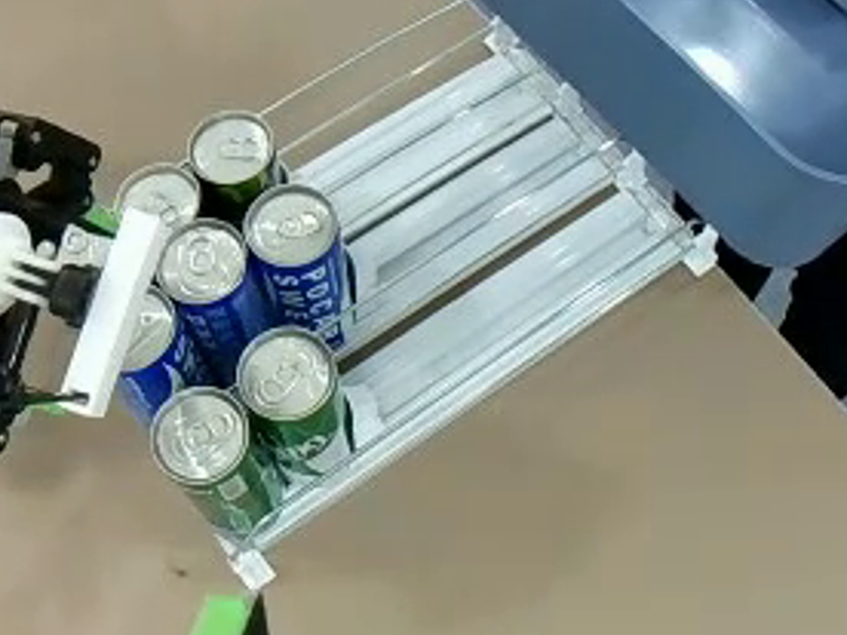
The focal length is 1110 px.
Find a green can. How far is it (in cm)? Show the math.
Pixel: (290, 378)
Edges: (249, 414), (339, 391)
Size in the image = √((339 − 249)² + (414 − 391)²) = 93 px
Actual size ≈ 4.8 cm
Depth = focal length × actual size / size in the image = 1110 × 4.8 / 93 = 57.3 cm
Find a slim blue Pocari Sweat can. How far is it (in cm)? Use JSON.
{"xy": [161, 363], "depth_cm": 56.5}
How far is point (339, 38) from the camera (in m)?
0.813
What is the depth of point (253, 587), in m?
0.643
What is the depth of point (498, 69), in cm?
80.7
